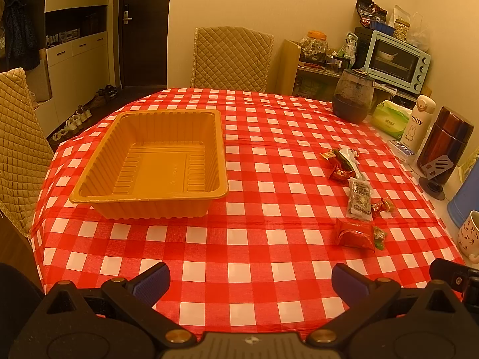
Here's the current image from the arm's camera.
Let's figure out how wide the red snack packet located at (352, 233) is.
1. 73 mm
2. 40 mm
-> 2
Tell me the distance between the camera and the red snack packet located at (352, 233).
1. 169 mm
2. 238 mm
3. 334 mm
-> 3
how far the yellow tray located at (158, 163) from the red snack packet located at (352, 233)
1. 195 mm
2. 653 mm
3. 1194 mm
4. 357 mm
-> 4
